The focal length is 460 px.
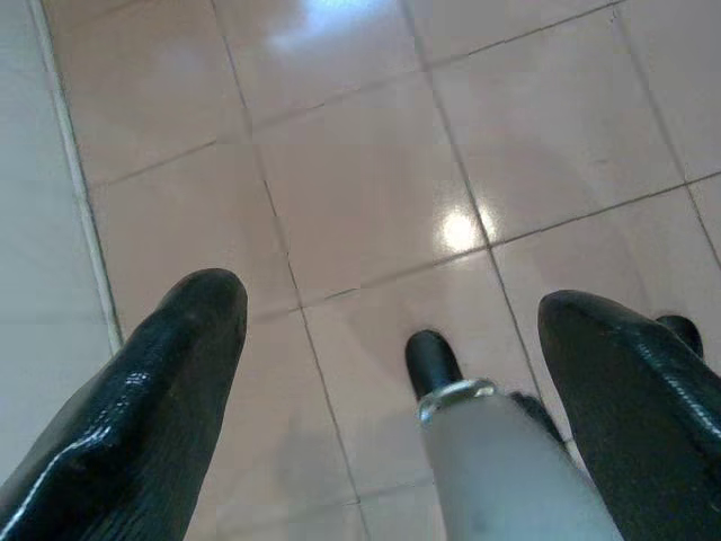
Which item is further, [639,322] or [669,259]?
[669,259]

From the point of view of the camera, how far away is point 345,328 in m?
0.70

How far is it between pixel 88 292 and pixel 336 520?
0.51 metres

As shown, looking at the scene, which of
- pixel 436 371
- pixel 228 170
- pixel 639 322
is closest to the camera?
pixel 639 322

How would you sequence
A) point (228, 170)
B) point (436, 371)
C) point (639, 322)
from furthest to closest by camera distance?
point (228, 170) > point (436, 371) > point (639, 322)

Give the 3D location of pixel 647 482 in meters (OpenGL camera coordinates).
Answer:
(0.042, -0.032, -0.068)

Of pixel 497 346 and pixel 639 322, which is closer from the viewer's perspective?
pixel 639 322

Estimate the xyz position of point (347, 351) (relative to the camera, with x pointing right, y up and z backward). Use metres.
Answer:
(-0.026, -0.124, -0.697)

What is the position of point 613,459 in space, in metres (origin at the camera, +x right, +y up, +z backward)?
(0.042, -0.032, -0.076)

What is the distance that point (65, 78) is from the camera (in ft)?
2.71

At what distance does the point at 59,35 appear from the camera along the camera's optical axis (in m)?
0.84

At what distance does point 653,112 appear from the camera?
0.66 meters

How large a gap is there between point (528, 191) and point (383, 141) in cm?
23.2

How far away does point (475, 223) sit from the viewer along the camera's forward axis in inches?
26.98

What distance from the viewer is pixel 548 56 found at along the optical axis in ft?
2.28

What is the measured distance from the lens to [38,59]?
0.75m

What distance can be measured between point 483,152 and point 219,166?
42.7cm

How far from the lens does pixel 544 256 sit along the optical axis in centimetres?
66.6

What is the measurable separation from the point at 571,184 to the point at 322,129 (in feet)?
1.28

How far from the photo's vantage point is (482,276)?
2.230 feet

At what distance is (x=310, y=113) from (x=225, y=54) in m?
0.20

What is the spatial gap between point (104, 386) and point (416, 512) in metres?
0.71

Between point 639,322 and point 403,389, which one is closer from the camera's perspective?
point 639,322
